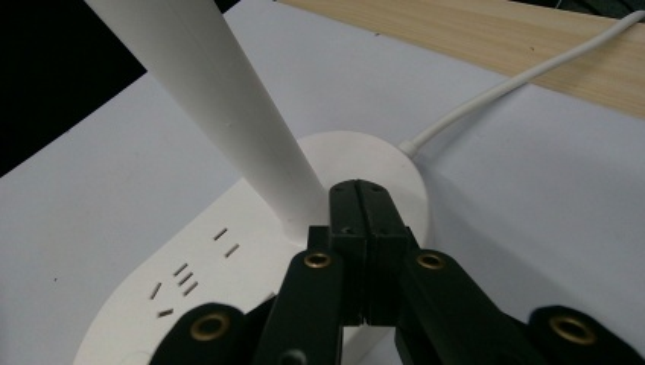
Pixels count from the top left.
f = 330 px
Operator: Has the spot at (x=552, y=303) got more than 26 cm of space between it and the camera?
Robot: no
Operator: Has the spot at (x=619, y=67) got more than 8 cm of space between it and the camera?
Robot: yes
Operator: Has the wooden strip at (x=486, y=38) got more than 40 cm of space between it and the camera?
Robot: no
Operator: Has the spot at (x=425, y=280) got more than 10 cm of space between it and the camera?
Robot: no
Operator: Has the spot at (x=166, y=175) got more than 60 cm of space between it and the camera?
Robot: no
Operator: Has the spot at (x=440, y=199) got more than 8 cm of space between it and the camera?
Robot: yes
